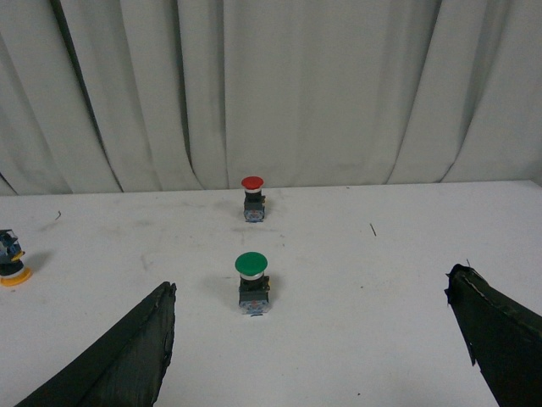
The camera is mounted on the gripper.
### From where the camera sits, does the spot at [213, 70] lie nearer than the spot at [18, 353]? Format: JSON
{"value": false}

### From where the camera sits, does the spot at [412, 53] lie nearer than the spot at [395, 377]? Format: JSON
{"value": false}

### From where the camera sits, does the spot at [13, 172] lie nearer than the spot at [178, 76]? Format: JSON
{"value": false}

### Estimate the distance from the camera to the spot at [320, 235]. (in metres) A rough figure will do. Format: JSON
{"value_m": 0.56}

